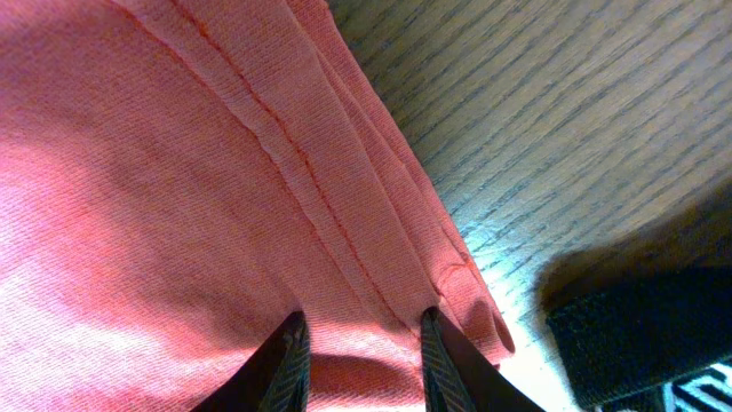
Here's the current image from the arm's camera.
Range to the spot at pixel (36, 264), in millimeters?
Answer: Roughly 86 millimeters.
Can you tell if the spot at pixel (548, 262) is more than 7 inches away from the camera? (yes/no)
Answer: No.
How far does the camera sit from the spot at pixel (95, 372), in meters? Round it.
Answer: Roughly 0.10 meters.
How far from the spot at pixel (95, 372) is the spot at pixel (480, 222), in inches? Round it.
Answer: Roughly 4 inches.
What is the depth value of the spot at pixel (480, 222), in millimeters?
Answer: Roughly 89 millimeters.
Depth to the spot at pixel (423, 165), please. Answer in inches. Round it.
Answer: Roughly 3 inches.
